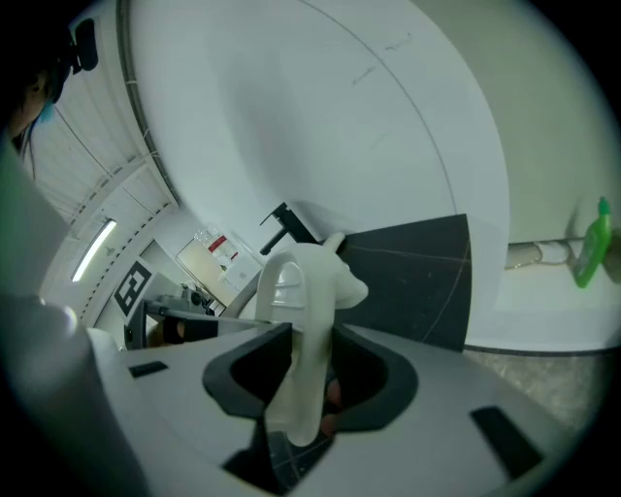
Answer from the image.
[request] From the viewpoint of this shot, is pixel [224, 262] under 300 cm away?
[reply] Yes
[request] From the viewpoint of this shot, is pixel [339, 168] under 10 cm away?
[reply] No
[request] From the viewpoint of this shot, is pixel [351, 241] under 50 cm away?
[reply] Yes
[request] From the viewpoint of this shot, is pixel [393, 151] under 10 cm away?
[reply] No
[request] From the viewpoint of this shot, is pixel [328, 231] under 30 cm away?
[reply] No
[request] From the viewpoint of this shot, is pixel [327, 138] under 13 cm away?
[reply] No
